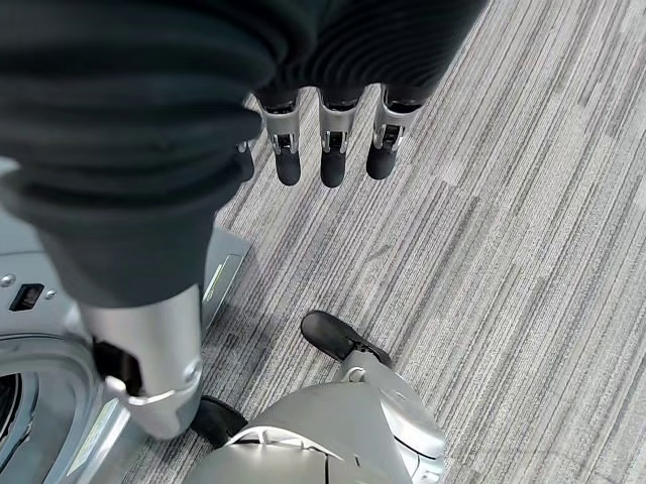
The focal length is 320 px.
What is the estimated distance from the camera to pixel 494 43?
652 mm

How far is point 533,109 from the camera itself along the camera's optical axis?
643mm

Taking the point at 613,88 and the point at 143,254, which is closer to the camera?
the point at 143,254

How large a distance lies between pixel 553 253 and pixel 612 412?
0.329m

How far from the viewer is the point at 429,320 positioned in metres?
0.624

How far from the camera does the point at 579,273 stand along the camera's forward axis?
625 mm

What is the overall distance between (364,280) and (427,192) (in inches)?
8.53

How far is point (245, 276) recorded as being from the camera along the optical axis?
63.5 centimetres

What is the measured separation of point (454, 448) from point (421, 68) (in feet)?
2.402

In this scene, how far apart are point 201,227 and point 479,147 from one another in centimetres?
71.4

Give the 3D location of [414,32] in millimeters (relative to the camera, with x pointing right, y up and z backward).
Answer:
(20, 43, -61)

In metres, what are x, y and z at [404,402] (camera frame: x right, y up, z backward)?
(0.095, -0.144, -0.314)

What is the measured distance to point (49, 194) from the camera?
4.9 centimetres

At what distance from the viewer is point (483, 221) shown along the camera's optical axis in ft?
2.071

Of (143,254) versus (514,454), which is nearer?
(143,254)

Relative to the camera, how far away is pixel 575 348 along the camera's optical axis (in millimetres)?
618

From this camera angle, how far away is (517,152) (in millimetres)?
638

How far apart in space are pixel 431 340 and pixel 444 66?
2.041 feet

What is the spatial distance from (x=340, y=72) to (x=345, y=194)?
22.74 inches

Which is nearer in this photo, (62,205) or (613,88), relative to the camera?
(62,205)

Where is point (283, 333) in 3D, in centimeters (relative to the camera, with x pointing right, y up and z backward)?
(-4.8, -15.1, -62.8)
